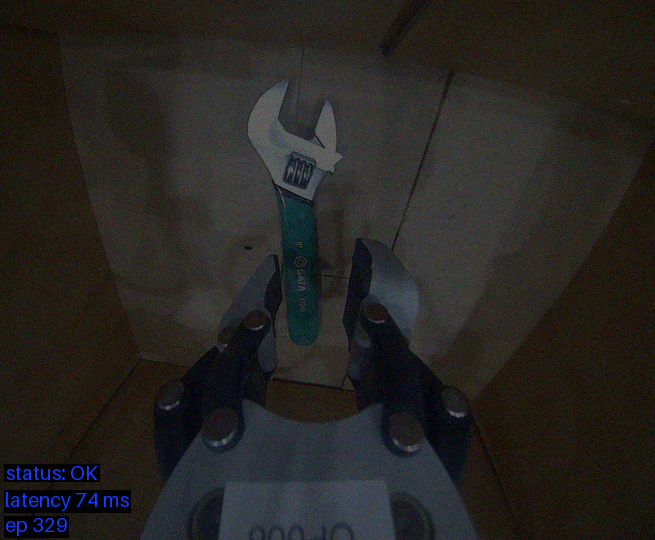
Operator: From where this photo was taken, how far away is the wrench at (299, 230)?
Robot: Around 13.0 centimeters.
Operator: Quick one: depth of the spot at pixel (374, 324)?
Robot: Around 8.5 centimeters.
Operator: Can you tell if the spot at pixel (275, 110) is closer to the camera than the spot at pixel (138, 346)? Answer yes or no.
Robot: Yes.
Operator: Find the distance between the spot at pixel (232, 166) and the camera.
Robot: Around 12.6 centimeters.
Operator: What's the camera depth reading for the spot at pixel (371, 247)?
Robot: Around 11.8 centimeters.
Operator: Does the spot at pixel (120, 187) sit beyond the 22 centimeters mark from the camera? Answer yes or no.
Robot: No.
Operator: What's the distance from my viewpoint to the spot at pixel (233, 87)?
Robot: Around 10.7 centimeters.
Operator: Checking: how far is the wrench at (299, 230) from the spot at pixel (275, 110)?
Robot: Around 5.6 centimeters.
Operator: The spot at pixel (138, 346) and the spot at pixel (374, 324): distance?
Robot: Around 20.1 centimeters.
